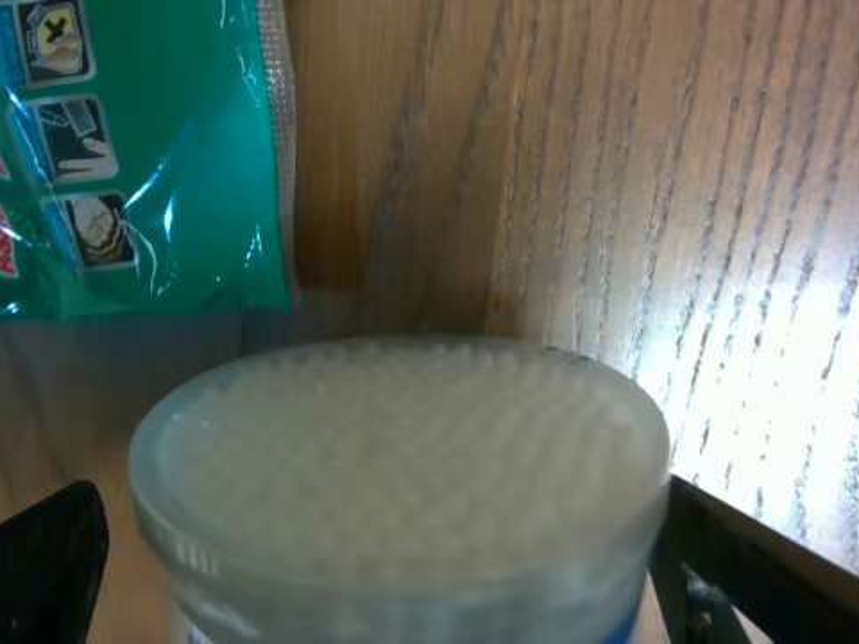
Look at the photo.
The TCP reaches the green packet @ (45,140) after a tool-frame translation of 62 millimetres left, 56 millimetres up and 43 millimetres forward.
